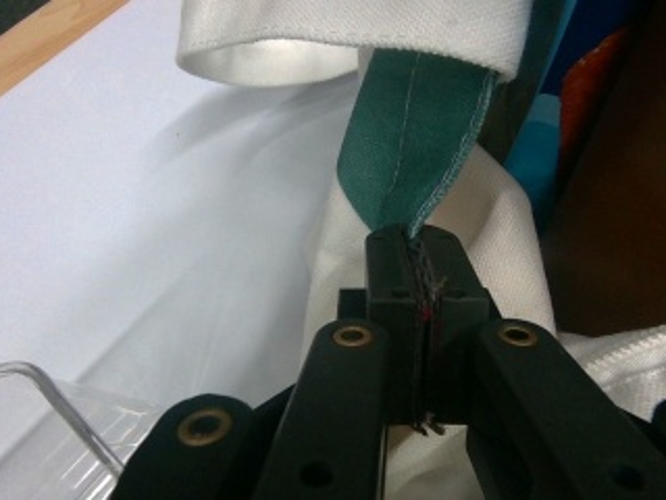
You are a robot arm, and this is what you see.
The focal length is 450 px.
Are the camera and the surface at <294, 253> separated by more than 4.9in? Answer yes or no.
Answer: yes
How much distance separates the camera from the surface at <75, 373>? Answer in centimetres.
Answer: 18.2cm
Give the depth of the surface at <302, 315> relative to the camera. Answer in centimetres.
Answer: 17.9cm
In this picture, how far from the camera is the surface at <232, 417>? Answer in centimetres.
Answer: 6.1cm
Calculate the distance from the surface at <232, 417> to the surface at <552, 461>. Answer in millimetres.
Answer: 40mm
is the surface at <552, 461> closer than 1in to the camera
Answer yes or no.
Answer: no
